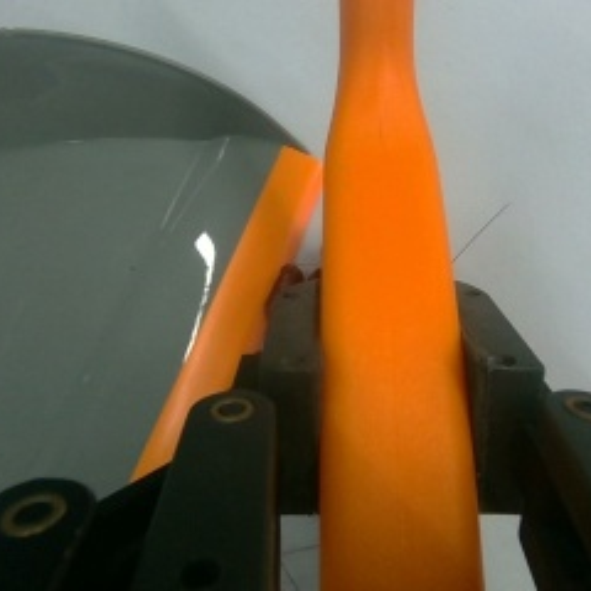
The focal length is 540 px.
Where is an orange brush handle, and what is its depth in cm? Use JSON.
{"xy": [397, 506], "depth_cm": 7.4}
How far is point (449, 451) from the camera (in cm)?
7.7
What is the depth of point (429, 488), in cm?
7.5
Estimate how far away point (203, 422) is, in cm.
7.0
